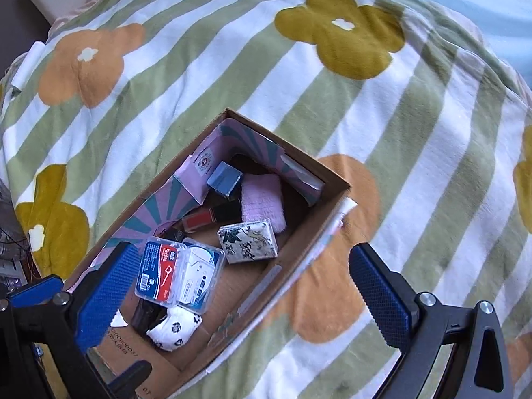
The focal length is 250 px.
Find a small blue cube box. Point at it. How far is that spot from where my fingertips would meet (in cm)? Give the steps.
Where the fingertips would meet: at (244, 242), depth ≈ 12.9 cm
Small blue cube box: at (225, 177), depth ≈ 31.5 cm
Ahead = object depth − fingertip depth = 31.5 − 12.9 = 18.6 cm
Right of the fingertips ≈ -2.3 cm
Down from the fingertips ≈ -3.2 cm
Total distance = √(ahead² + right² + down²) = √(18.6² + (-2.3)² + (-3.2)²) = 19.0 cm
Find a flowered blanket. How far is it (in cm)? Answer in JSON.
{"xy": [378, 80], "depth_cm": 34.0}
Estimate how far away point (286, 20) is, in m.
0.42
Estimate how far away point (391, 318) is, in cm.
6.5
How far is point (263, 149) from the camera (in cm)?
29.8
